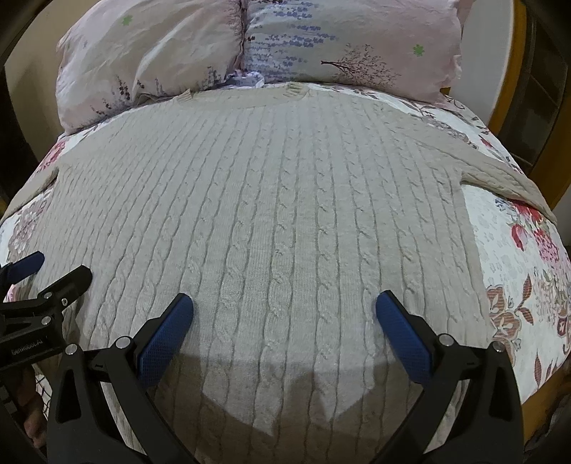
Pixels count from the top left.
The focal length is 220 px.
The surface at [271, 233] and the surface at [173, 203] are 0.08 m apart.
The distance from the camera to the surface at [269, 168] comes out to 0.17 m.
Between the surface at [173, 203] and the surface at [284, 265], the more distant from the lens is the surface at [173, 203].
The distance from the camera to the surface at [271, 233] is 0.13 m.
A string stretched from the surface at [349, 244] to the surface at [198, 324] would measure 0.10 m.
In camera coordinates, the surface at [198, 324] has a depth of 0.10 m.
